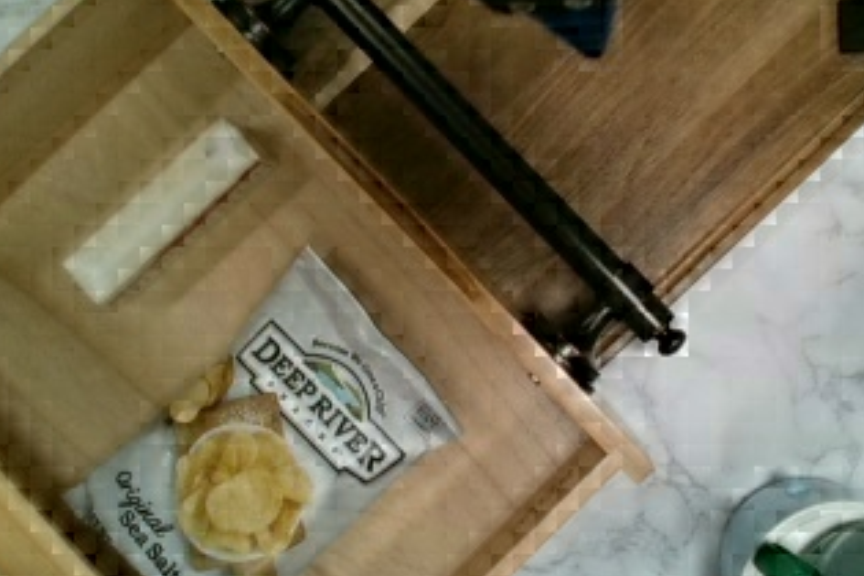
<question>Measure the handle at x=473, y=146 to the cutting board at x=706, y=116, straight line.
A. 2.1 inches B. 3.5 inches C. 5.9 inches</question>
<answer>C.</answer>
<question>How far should the jaws open to grab the small pale wood block?
A. 2.0 inches B. 0.4 inches C. 0.7 inches D. 1.2 inches</question>
<answer>D.</answer>
<question>What is the longest dimension of the small pale wood block?
A. 2.9 inches B. 7.3 inches C. 1.8 inches D. 4.6 inches</question>
<answer>D.</answer>
